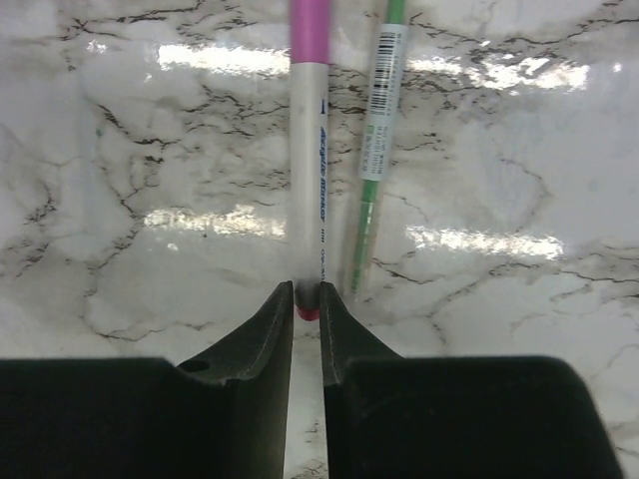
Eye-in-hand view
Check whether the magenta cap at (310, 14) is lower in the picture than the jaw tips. no
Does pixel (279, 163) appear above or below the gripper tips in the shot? above
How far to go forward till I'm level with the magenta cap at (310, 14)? 5.1 cm
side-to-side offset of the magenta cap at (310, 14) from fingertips 0.3 cm right
